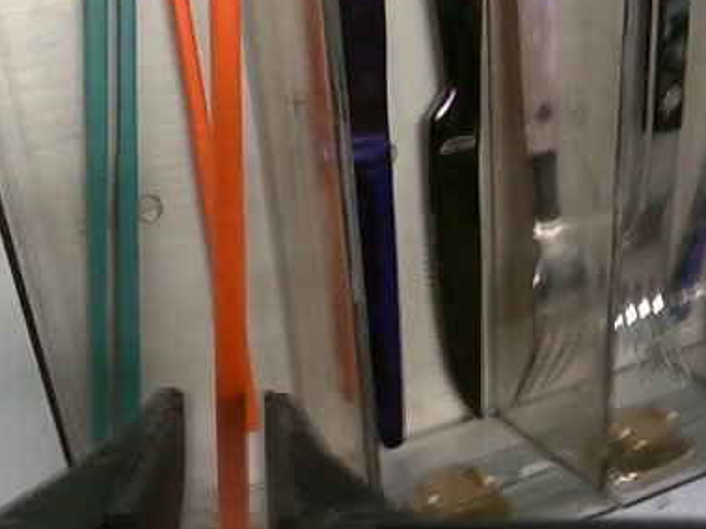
**Question:** If the hand keeps moving straight where it points, how far until the fingertips are level with the orange-red chopstick at (x=183, y=21) in m? No need to be exact.
**Answer:** 0.11 m.

**Question:** Does the end effector need a leftward or rightward shift to align with the orange-red chopstick at (x=183, y=21)?
**Answer:** Left.

